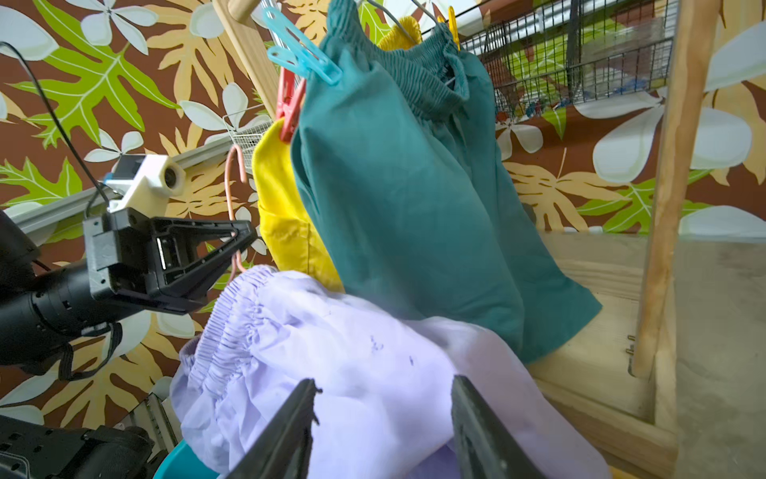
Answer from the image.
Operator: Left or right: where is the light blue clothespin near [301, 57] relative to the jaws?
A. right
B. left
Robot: B
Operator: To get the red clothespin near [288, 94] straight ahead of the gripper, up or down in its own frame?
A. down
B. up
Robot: B
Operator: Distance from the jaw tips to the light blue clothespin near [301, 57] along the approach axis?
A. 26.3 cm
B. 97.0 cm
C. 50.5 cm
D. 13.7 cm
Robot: D
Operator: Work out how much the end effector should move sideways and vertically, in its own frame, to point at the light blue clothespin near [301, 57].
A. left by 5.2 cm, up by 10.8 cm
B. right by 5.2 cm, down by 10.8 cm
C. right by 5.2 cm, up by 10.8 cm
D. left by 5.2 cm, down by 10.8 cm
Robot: A
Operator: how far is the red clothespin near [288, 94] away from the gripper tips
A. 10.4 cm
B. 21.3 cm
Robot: B
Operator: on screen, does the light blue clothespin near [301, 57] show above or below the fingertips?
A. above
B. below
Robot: A
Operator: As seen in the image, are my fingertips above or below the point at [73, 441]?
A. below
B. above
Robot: B
